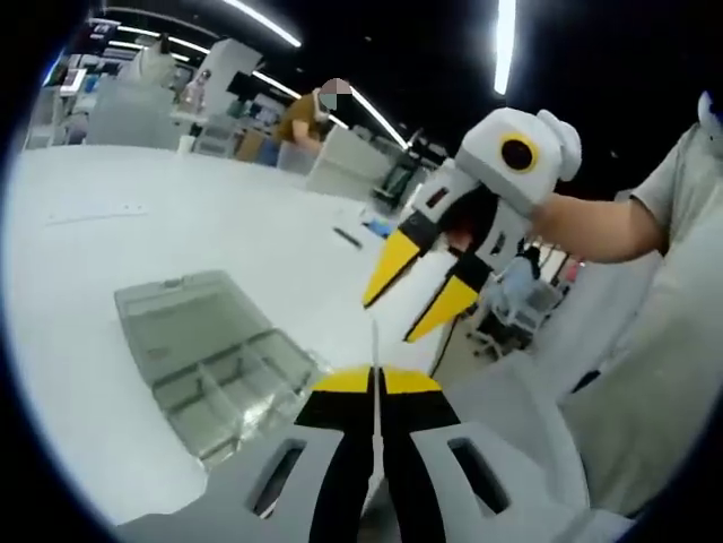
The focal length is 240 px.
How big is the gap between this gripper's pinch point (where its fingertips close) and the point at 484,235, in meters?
0.115

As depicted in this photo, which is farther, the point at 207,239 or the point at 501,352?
the point at 501,352

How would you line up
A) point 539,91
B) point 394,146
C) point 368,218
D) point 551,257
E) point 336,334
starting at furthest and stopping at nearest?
point 394,146 → point 551,257 → point 539,91 → point 368,218 → point 336,334

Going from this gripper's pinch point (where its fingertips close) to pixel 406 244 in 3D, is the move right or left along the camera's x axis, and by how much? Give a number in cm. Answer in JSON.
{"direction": "right", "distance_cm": 2.4}

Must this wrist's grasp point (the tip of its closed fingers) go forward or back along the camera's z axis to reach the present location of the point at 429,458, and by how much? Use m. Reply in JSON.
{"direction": "back", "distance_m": 0.080}

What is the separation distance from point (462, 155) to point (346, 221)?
2.849 feet

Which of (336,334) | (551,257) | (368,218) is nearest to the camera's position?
(336,334)

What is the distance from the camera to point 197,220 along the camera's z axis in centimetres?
40.6

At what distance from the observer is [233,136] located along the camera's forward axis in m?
2.329

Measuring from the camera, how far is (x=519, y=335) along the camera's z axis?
8.048 ft

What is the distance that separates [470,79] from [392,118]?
234.7 cm

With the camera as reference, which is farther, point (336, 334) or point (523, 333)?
point (523, 333)

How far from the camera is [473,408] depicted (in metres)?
0.244

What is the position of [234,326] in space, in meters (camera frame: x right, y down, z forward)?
(-0.166, 0.075, 0.249)

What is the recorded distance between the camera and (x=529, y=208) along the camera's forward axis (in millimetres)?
146

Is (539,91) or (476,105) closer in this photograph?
(539,91)

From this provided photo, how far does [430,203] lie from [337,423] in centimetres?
14.8

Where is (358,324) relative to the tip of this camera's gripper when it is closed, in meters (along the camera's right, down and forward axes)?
(-0.021, 0.056, 0.295)

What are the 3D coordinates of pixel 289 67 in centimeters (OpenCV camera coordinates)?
(-152.2, -364.0, 313.6)

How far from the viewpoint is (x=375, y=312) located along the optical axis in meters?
0.481

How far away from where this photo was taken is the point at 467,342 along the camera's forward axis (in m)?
2.634

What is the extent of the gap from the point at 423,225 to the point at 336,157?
1.190 meters

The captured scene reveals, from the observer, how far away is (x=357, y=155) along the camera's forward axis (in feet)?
4.426

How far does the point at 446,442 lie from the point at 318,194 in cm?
127.7

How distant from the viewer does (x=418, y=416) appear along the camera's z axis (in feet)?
0.215

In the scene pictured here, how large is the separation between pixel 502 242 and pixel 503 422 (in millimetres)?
209

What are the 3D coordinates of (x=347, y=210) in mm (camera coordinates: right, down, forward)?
(-124, -269, 1196)
